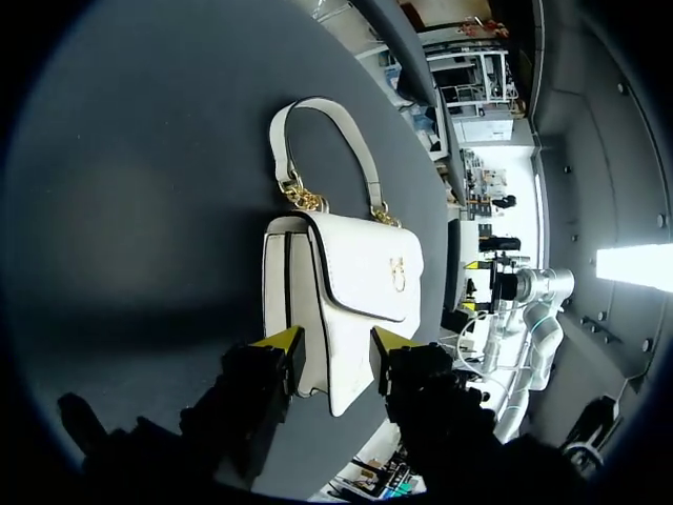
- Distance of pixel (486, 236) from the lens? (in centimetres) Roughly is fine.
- 449 centimetres.
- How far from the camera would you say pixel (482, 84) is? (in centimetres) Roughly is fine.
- 250 centimetres.
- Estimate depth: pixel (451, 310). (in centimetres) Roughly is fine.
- 150 centimetres.
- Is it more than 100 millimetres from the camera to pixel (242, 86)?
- Yes.
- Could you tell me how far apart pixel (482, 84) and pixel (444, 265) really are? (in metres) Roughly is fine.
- 4.10 metres.
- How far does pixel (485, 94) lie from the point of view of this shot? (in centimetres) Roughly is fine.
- 265 centimetres.
